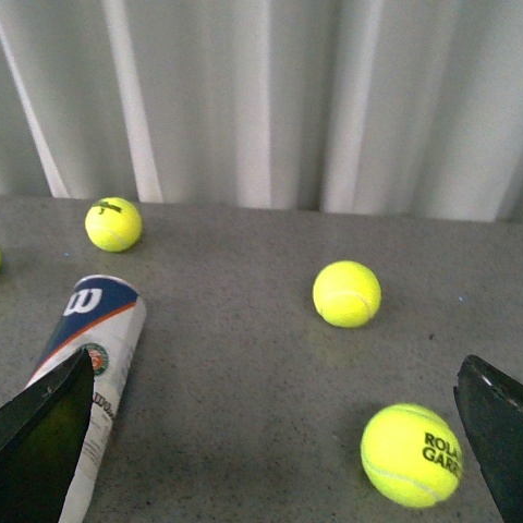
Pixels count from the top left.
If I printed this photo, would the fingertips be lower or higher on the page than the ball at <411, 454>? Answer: higher
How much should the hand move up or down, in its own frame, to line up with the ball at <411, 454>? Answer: down by 17.9 cm
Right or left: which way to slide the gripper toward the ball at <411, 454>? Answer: right
